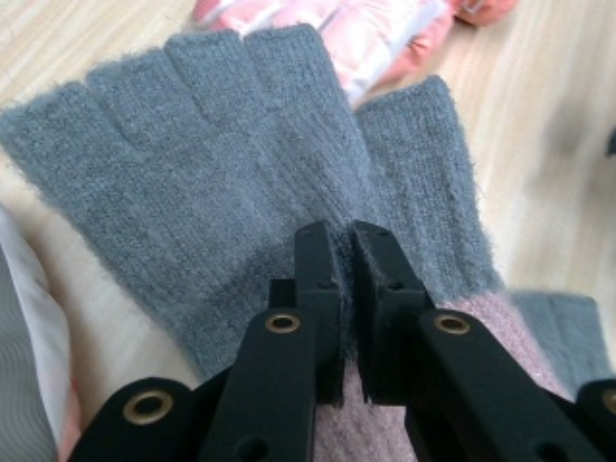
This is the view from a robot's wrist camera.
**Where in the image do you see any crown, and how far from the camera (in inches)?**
I can't see the crown here.

